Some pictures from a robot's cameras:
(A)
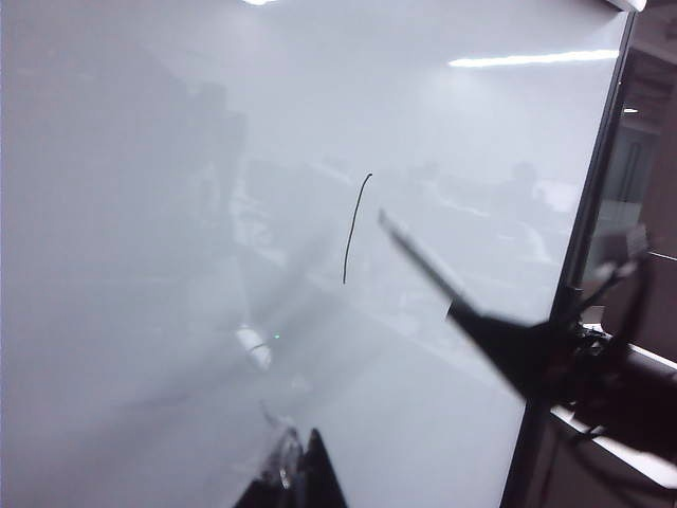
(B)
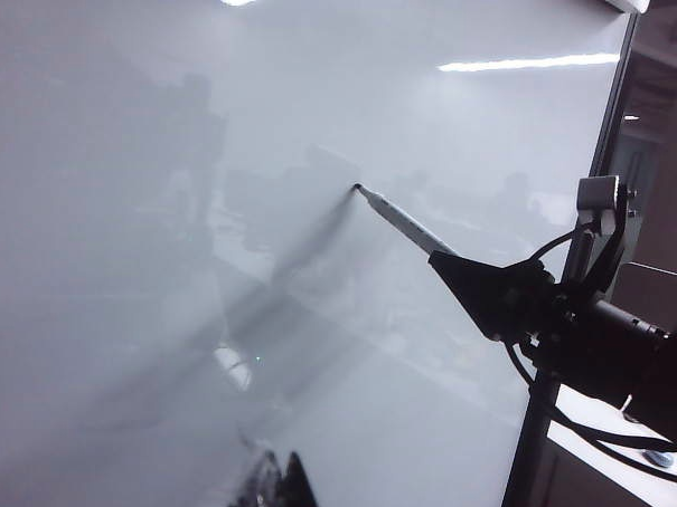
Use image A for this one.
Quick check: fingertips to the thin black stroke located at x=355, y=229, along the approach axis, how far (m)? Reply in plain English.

The axial distance from the jaws to the thin black stroke located at x=355, y=229 is 0.322 metres.

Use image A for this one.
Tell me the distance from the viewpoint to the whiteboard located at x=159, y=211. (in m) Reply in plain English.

The z-distance from the camera to the whiteboard located at x=159, y=211 is 0.329 metres.

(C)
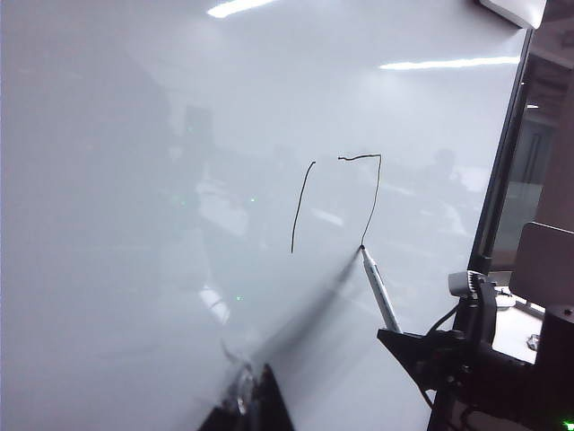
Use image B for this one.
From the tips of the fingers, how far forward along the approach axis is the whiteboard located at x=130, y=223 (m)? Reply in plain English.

The whiteboard located at x=130, y=223 lies ahead of the gripper tips, along the gripper axis, by 0.236 metres.

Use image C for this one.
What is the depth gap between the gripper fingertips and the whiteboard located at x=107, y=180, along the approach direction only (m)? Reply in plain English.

The forward distance from the fingertips along the gripper's pointing direction to the whiteboard located at x=107, y=180 is 0.229 metres.

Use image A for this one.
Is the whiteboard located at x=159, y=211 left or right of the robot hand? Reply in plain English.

For alignment with the whiteboard located at x=159, y=211, the direction of travel is left.

